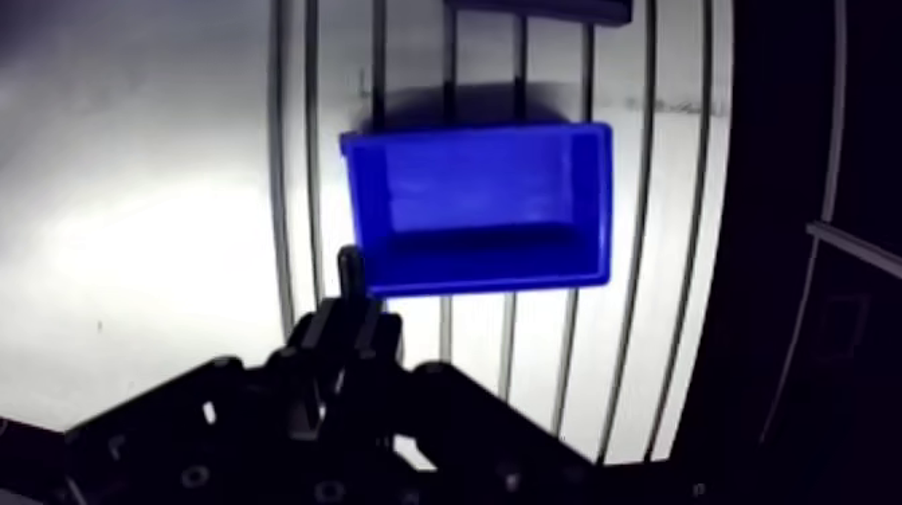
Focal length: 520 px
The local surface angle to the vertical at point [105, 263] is 90 deg.
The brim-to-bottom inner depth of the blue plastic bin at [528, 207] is 6.7 cm.
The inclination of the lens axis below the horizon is 73 deg.
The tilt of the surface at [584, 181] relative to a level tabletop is 90 deg.
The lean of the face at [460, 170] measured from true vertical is 88 deg.
